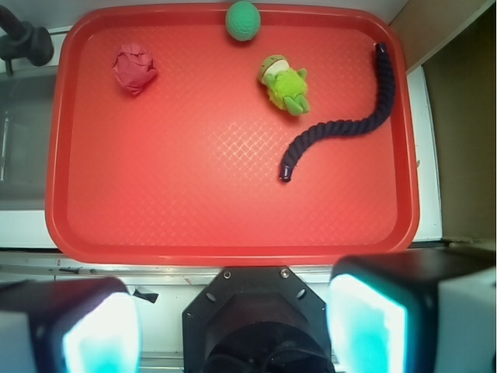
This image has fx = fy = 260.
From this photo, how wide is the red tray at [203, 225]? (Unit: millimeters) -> Around 264 mm, I'd say.
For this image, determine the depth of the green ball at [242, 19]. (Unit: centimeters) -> Around 28.2 cm.
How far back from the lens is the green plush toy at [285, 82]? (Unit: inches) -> Around 10.8 in.
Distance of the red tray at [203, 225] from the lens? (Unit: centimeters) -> 29.1 cm from the camera.
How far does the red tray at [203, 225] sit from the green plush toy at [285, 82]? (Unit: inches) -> Straight line: 7.2 in.
